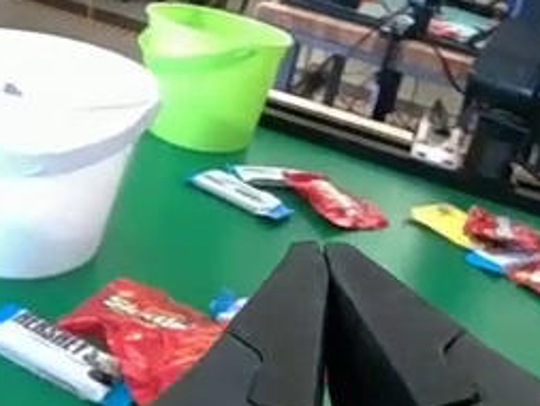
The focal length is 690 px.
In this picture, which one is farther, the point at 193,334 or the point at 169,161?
the point at 169,161

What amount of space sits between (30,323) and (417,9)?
1.586 meters

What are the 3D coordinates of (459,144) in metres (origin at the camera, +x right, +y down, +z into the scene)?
(0.227, -0.071, 0.827)

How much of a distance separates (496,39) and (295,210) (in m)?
0.292

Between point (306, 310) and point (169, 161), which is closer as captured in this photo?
point (306, 310)

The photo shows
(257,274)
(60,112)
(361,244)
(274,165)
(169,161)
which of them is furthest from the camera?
(274,165)

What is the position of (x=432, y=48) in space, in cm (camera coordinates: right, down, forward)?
(42.1, -40.3, 177.7)

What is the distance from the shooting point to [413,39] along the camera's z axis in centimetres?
181.3

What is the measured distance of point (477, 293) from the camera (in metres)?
0.534

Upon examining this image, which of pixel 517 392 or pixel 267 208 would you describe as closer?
pixel 517 392

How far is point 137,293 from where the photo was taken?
41.3cm

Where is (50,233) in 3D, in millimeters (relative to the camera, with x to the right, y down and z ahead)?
(-128, 18, 403)

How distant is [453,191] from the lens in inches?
29.11

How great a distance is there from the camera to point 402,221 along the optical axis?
2.070ft

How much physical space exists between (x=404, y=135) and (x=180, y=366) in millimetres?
552

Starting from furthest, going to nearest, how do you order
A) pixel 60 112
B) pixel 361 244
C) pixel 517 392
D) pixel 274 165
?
1. pixel 274 165
2. pixel 361 244
3. pixel 60 112
4. pixel 517 392

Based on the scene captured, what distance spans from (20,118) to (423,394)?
32.7cm

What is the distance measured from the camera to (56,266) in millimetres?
419

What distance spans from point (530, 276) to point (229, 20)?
0.401 meters

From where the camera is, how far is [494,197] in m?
0.746

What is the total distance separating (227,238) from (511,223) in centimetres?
27.7

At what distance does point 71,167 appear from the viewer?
1.231 feet

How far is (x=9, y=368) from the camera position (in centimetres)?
34.1
